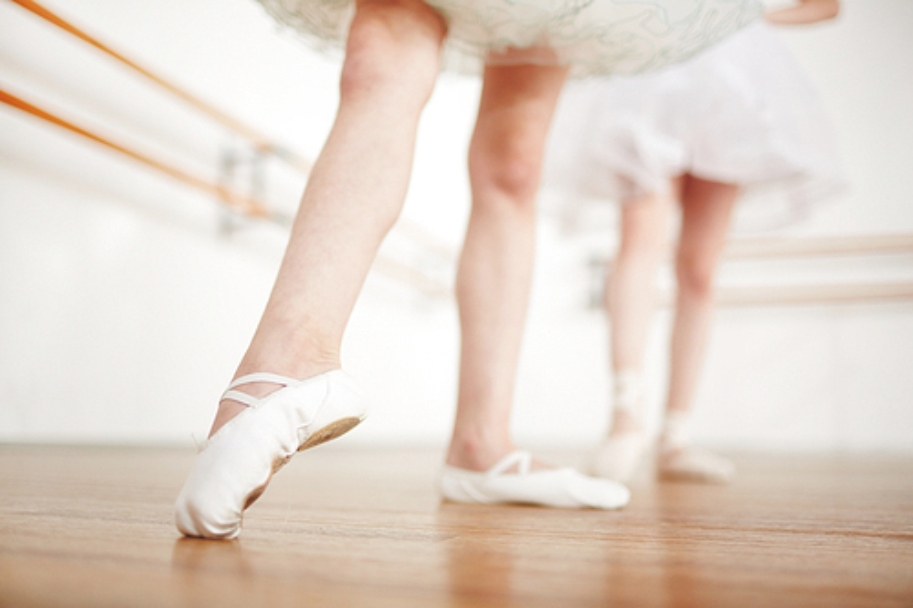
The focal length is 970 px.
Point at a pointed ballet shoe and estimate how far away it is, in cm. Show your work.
Pixel: (262, 446)
Endpoints: (176, 524), (344, 373)
Size in pixels = sqrt((344 - 176)^2 + (524 - 373)^2) = 226 px
Real size: about 16.4 cm
Depth = focal length * real size / size in pixels = 970 * 16.4 / 226 = 70.4 cm
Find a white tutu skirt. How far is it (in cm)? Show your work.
Pixel: (700, 132)
Endpoints: (550, 143), (828, 121)
Size in pixels = sqrt((828 - 550)^2 + (143 - 121)^2) = 279 px
Real size: about 47.1 cm
Depth = focal length * real size / size in pixels = 970 * 47.1 / 279 = 163.8 cm
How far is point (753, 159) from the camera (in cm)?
159.0
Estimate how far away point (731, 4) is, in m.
0.980
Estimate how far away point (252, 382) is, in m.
0.729
